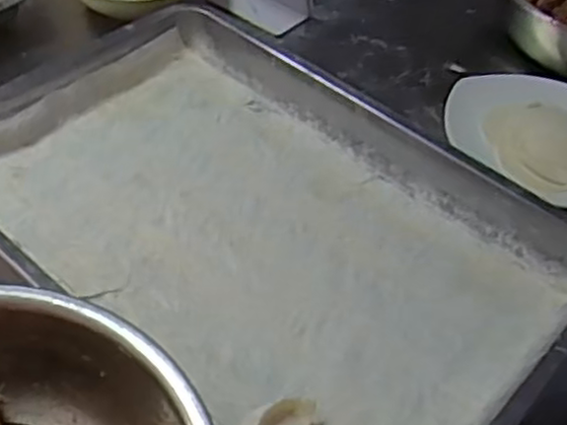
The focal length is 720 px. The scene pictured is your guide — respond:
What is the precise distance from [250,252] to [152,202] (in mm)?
98

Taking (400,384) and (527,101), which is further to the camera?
(527,101)

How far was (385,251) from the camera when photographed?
1.942ft

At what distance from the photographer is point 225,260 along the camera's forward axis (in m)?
0.57

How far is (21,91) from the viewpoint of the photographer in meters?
0.63

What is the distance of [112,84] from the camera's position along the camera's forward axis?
0.69m

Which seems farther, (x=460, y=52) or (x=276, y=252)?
(x=460, y=52)

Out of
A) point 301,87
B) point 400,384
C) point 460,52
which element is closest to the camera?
point 400,384

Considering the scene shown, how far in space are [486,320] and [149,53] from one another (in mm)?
408

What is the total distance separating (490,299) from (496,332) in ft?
0.11

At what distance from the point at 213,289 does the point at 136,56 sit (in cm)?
27.7

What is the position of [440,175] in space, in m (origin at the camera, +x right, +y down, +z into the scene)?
(0.134, -0.032, 0.630)

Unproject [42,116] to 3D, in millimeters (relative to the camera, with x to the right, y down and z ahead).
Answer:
(-219, -87, 644)

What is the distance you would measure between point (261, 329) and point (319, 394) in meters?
0.07

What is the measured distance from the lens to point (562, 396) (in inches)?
41.96

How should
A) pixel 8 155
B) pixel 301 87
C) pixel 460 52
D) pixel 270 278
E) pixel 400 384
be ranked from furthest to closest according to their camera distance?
pixel 460 52 → pixel 301 87 → pixel 8 155 → pixel 270 278 → pixel 400 384

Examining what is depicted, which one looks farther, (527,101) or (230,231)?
(527,101)

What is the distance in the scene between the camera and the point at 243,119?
68.2 cm

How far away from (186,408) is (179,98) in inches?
14.96

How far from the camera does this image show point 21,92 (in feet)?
2.07

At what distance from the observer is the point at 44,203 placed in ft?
1.93

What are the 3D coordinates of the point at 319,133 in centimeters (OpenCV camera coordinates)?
(3.3, -7.3, 68.2)

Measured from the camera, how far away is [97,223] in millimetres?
582
